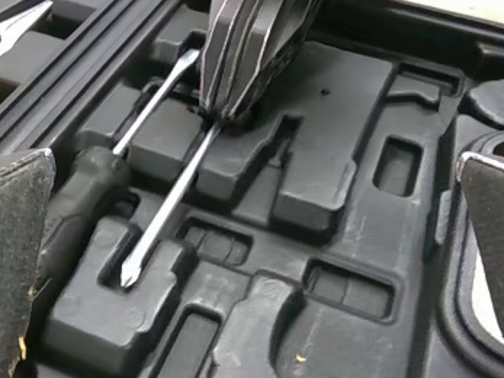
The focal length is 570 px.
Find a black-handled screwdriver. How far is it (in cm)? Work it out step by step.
Location: (99, 181)
Opposite edges: (75, 159), (125, 189)
Size in the image = √((125 - 75)² + (189 - 159)²) = 58 px
Physical size ≈ 1.9 cm
Depth = focal length × physical size / size in the image = 570 × 1.9 / 58 = 18.7 cm
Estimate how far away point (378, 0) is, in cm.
25.3
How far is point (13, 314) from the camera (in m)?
0.081
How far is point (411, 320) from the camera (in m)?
0.175
